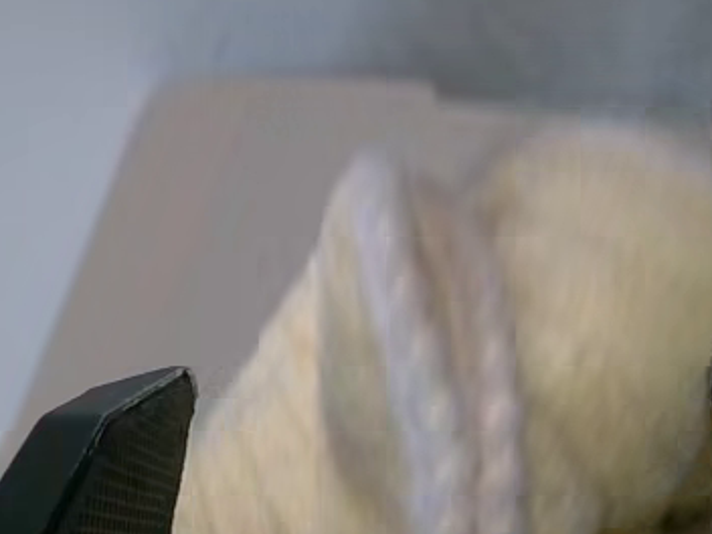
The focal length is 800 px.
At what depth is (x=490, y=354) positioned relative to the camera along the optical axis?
9.4 cm

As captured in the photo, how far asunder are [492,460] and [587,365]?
0.02 meters

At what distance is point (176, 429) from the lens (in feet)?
0.31

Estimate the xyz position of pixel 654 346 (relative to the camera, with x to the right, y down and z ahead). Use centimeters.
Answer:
(3.7, 1.0, 9.8)

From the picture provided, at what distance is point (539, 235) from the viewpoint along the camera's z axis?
114mm

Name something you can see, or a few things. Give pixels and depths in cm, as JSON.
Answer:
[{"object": "towel", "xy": [508, 516], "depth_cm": 8.8}]

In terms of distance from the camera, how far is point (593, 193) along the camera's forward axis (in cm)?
11.4

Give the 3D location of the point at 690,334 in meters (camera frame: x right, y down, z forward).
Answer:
(0.042, 0.009, 0.099)

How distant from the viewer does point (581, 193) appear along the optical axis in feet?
0.38

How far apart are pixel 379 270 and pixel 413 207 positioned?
1.0 cm

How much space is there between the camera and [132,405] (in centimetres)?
8.3

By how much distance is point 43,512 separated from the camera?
65 millimetres

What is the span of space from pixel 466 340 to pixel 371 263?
1.5cm

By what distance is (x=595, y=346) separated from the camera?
0.323ft
